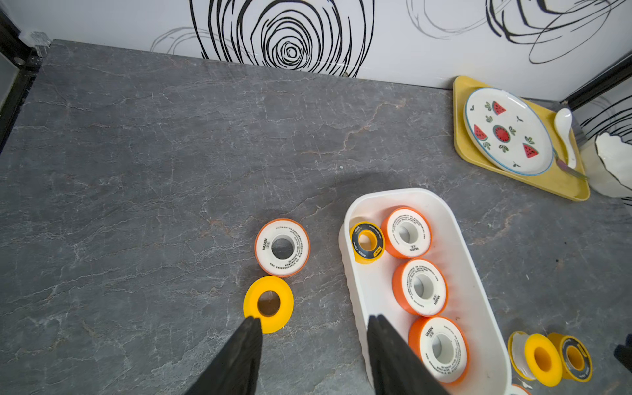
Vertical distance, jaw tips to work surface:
208 millimeters.
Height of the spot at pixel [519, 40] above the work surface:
95 millimeters.
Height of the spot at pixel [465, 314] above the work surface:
28 millimeters.
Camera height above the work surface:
313 millimeters.
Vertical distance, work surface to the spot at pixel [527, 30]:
111 millimeters.
